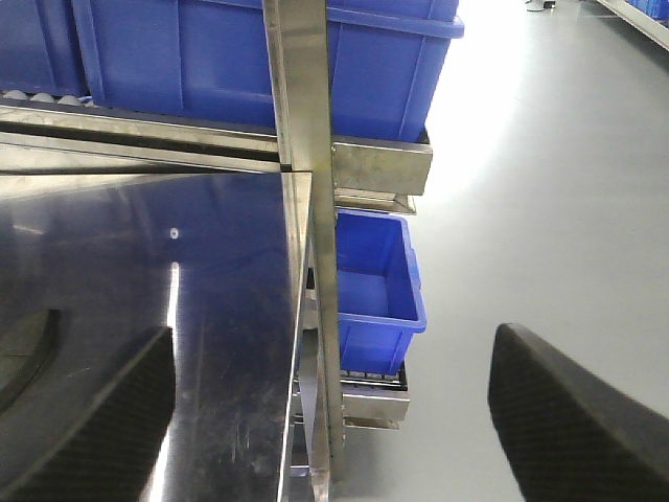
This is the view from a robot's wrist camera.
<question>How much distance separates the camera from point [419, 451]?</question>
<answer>Its depth is about 1.252 m.</answer>
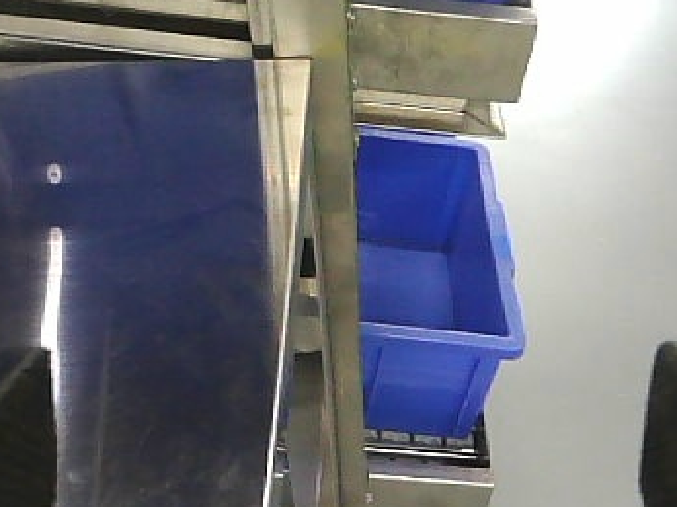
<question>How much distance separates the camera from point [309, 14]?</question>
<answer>Its depth is about 0.617 m.</answer>
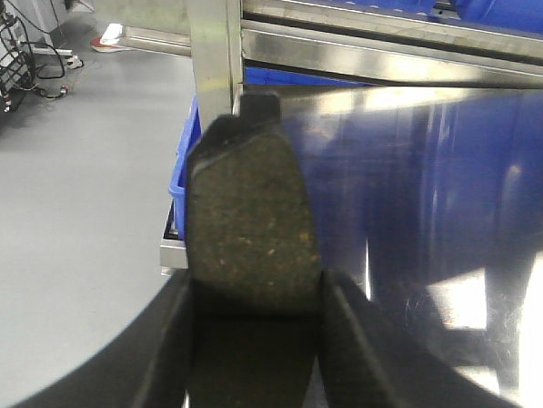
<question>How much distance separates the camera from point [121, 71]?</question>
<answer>Its depth is about 2.250 m.</answer>
